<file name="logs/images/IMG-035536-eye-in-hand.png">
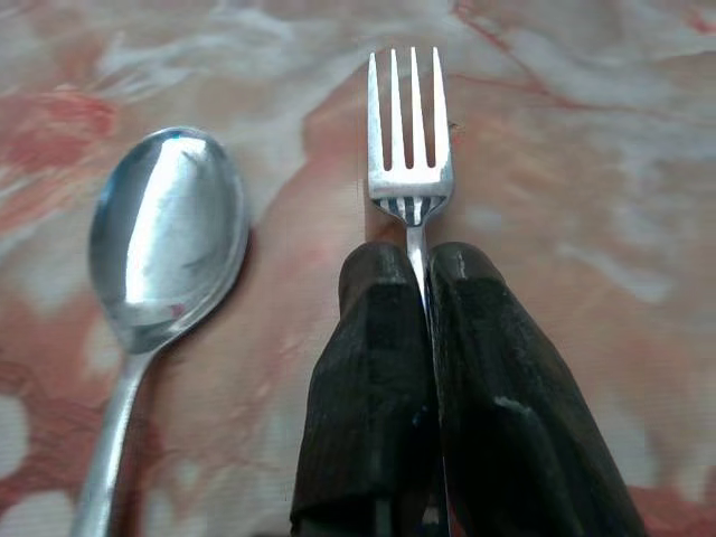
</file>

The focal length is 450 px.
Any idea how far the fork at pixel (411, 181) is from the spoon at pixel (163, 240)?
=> 7.0 cm
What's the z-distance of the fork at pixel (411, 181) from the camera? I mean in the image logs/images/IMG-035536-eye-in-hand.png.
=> 13.2 cm
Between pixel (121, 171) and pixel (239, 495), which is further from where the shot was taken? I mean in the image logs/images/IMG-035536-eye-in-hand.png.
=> Pixel (121, 171)
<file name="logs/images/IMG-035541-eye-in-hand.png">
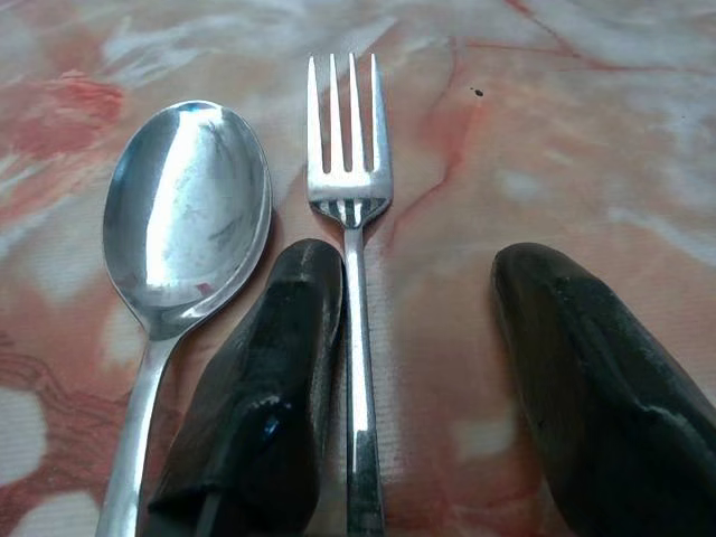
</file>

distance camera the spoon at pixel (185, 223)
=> 10.7 cm
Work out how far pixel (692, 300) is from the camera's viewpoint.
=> 10.5 cm
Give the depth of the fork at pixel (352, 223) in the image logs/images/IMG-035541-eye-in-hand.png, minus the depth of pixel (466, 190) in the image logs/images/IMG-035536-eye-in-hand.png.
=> -2.2 cm
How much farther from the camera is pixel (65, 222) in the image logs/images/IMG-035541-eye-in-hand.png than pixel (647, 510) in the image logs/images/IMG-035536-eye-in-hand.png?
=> 2.9 cm
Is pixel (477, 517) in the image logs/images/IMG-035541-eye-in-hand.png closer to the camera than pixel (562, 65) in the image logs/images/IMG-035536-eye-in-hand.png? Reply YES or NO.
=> YES
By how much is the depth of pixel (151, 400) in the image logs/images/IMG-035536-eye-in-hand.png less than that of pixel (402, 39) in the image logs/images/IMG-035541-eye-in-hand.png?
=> 6.5 cm
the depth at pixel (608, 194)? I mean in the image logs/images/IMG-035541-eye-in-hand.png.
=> 12.4 cm
